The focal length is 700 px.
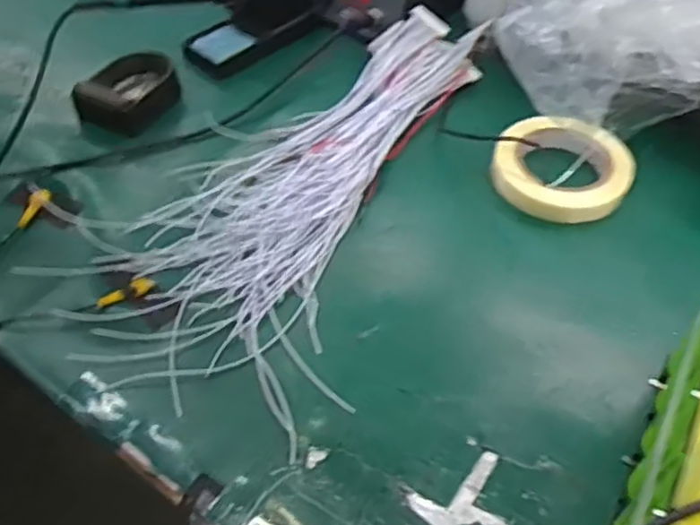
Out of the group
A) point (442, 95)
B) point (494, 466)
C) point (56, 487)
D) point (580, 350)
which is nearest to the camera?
point (494, 466)

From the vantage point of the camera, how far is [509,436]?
47.5 centimetres

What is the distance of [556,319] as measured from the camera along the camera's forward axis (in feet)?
1.77

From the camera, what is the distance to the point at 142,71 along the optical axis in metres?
0.74

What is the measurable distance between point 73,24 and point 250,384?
0.38 m

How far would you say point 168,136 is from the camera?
68.4 centimetres

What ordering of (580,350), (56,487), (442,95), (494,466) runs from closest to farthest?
1. (494,466)
2. (580,350)
3. (442,95)
4. (56,487)

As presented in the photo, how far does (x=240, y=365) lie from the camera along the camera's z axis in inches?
19.86

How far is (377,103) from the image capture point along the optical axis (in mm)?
680

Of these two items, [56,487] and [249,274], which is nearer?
[249,274]

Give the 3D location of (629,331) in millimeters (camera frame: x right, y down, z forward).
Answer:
(211, 53, 533)

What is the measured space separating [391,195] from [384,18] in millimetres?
238

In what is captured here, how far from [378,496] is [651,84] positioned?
1.365 ft

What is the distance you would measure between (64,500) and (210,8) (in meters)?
0.92

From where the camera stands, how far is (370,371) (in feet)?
1.65

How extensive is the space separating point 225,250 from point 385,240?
0.440 ft

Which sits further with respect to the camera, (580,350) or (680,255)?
(680,255)

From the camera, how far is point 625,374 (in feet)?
1.66

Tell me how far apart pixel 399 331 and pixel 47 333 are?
0.873 ft

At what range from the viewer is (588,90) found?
60.6 cm

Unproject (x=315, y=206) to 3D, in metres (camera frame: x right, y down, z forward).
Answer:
(-0.030, -0.048, 0.594)

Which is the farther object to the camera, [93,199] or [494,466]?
[93,199]

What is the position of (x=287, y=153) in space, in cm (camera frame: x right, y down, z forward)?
(-5.8, -10.0, 64.0)
